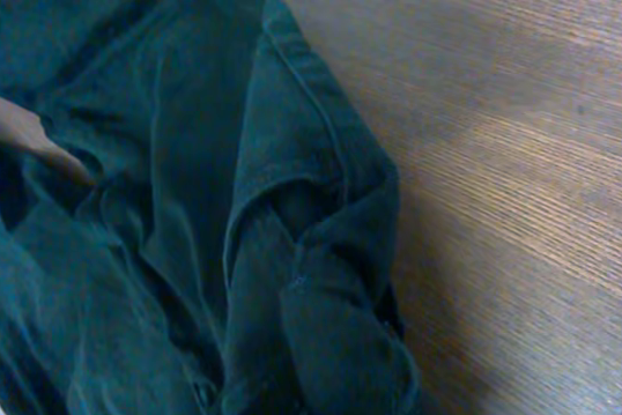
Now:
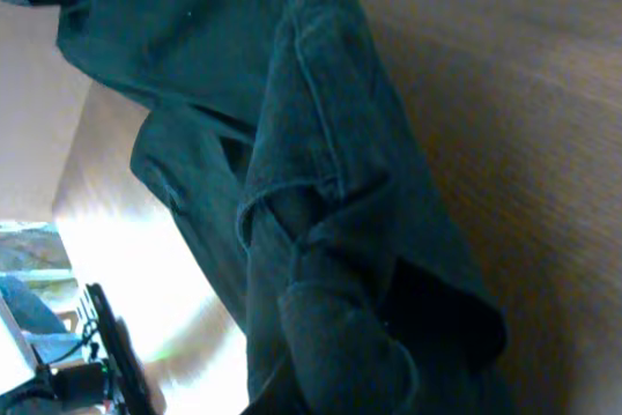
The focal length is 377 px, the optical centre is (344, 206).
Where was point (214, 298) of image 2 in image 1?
out of view
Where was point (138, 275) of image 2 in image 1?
out of view
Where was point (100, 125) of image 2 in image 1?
out of view
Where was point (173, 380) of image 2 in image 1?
out of view
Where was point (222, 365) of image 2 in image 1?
out of view
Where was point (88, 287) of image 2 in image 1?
out of view
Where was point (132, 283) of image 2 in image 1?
out of view
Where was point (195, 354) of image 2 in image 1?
out of view
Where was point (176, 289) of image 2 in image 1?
out of view
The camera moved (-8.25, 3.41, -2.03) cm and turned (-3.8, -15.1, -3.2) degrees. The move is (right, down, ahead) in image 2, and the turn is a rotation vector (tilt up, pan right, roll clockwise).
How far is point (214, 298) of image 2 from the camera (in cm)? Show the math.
In image 1: out of view, so can't triangulate
Depth by eye ≈ 47.1 cm
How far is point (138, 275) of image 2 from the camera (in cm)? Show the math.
In image 1: out of view, so can't triangulate
Depth by eye ≈ 59.9 cm
